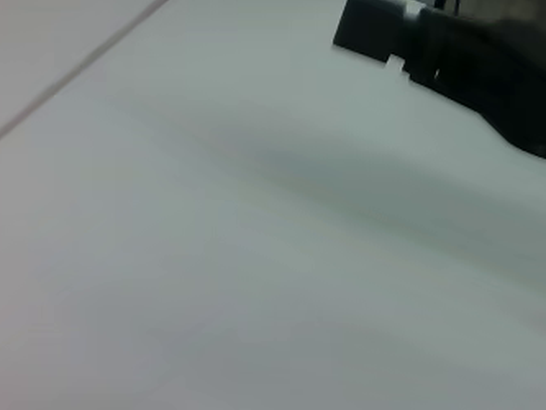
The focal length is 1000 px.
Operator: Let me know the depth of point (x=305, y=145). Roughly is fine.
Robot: 55 cm
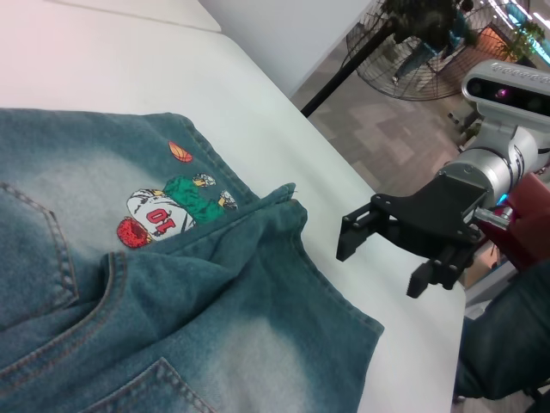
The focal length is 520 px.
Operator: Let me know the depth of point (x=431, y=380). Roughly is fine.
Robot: 54 cm
